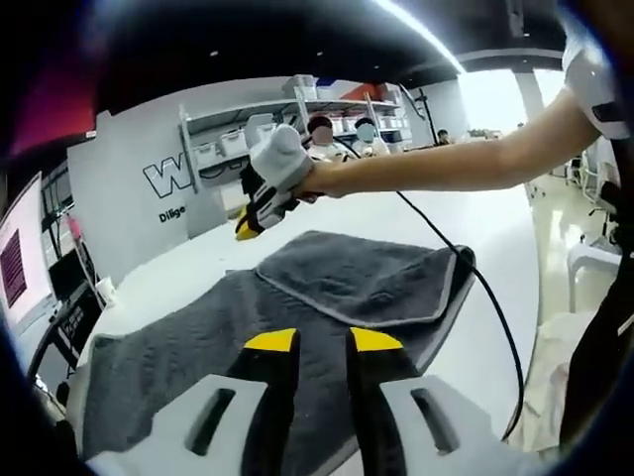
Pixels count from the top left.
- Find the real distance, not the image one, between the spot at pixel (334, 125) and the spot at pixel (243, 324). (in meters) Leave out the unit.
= 3.23
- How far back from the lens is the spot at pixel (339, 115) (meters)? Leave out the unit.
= 3.24
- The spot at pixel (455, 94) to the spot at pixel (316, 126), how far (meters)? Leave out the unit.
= 4.41
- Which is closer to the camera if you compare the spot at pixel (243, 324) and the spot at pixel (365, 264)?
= spot at pixel (243, 324)
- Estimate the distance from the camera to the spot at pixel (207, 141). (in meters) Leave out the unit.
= 2.20
